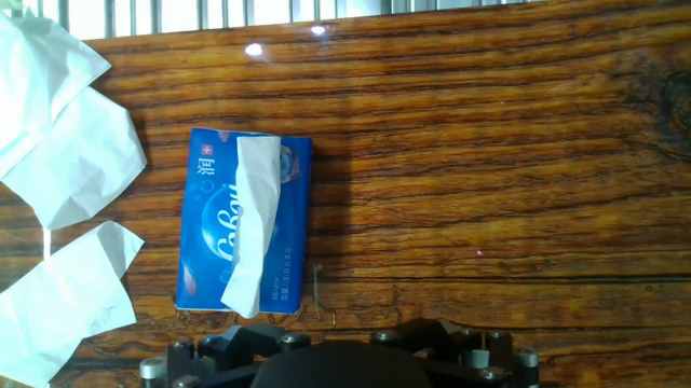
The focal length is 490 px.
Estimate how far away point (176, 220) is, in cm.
41.8
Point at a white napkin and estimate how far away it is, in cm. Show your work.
Location: (257, 176)
Edges: (243, 316), (262, 136)
Span in pixels = √((262 − 243)² + (316 − 136)²) = 181 px
Real span ≈ 13.2 cm
Distance from the camera = focal length × real span ÷ span in pixels = 490 × 13.2 ÷ 181 = 35.7 cm
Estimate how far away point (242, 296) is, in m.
0.356
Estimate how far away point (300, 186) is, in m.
0.377
